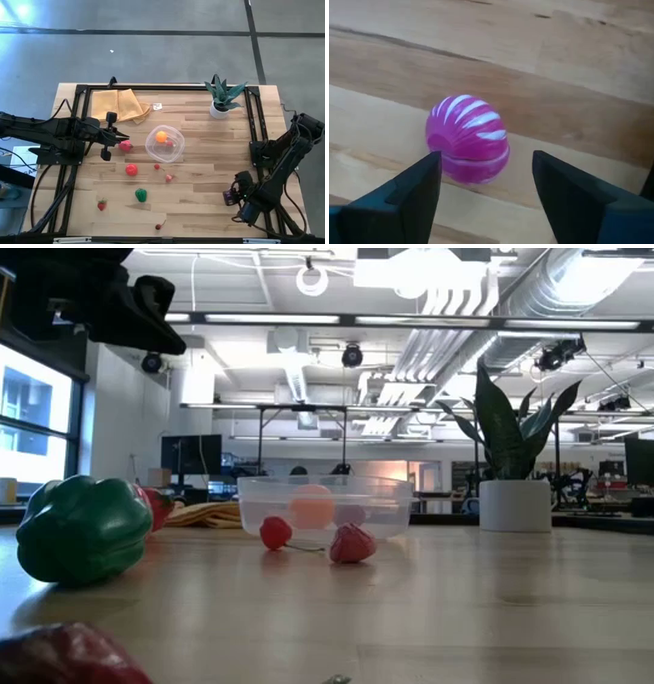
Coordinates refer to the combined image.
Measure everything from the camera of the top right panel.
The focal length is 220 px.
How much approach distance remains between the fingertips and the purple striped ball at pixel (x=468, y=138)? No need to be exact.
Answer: about 1 centimeter
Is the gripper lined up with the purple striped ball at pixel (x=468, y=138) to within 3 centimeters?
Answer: yes
